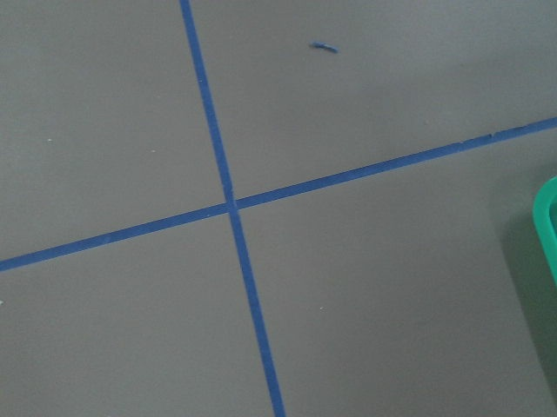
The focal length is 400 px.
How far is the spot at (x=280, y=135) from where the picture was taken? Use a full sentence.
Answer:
From the lens, the spot at (x=280, y=135) is about 40.6 centimetres away.
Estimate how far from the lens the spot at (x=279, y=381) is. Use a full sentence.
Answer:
The spot at (x=279, y=381) appears at a camera distance of 37.9 centimetres.
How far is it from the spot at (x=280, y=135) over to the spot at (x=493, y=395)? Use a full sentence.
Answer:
The direct distance between the spot at (x=280, y=135) and the spot at (x=493, y=395) works out to 32.1 centimetres.
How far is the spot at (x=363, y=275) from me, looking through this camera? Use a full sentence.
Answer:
The spot at (x=363, y=275) lies at roughly 39.1 centimetres from the camera.
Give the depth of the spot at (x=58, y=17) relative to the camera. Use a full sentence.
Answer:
The range from the camera to the spot at (x=58, y=17) is 42.1 centimetres.
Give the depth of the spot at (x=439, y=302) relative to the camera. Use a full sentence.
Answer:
The camera depth at the spot at (x=439, y=302) is 38.8 centimetres.
